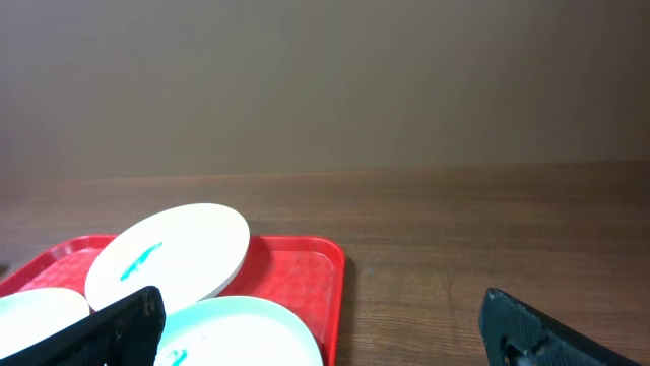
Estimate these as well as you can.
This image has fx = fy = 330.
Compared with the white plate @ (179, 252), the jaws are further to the right in the image.
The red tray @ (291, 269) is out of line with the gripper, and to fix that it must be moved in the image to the right.
